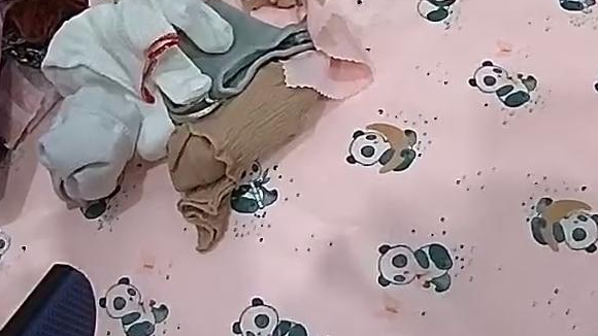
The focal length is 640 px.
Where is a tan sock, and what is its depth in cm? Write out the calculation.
Pixel: (208, 155)
Edge pixels: (179, 207), (283, 73)
Apparent span = sqrt((283 - 179)**2 + (207 - 73)**2) = 170 px
Actual span ~ 8.5 cm
Depth = focal length * actual span / apparent span = 640 * 8.5 / 170 = 32.0 cm
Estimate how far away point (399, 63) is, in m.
0.359
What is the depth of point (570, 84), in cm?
33.9
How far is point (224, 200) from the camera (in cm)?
31.5
